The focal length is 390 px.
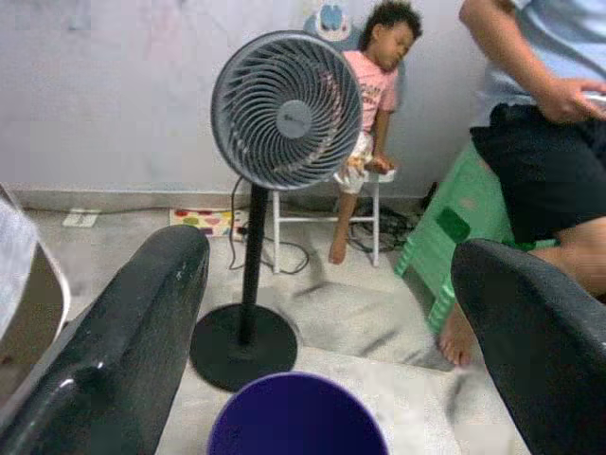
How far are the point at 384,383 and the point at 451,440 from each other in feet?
0.653

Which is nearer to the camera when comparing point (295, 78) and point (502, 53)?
point (295, 78)

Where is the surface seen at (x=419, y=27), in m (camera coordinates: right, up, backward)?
(0.372, 0.660, -1.250)

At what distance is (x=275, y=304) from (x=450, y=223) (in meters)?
0.606

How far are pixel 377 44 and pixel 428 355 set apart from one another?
39.16 inches

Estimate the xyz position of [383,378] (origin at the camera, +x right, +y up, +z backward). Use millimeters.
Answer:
(208, -404, -1041)

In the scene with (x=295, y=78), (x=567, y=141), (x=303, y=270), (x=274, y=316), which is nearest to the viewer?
(x=295, y=78)

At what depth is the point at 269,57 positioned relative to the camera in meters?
0.593

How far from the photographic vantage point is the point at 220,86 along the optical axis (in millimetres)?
586

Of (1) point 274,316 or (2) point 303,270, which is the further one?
(2) point 303,270

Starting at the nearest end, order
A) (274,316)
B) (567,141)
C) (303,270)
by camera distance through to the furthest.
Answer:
(567,141), (274,316), (303,270)

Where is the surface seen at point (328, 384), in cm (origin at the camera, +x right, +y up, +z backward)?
(3.8, -26.9, -66.8)

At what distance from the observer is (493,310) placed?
0.085 meters

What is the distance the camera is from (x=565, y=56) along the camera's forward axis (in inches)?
36.71

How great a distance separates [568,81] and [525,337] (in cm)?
103.2

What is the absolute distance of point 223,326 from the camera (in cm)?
105.2

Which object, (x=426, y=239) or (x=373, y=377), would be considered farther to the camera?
(x=426, y=239)

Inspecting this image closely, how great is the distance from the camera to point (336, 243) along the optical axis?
47.87 inches

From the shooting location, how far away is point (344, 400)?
0.662 m

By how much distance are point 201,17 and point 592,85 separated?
109.6 centimetres

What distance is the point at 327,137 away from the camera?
672 millimetres

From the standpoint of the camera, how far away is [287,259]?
4.506ft

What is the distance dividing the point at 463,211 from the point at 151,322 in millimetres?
1223
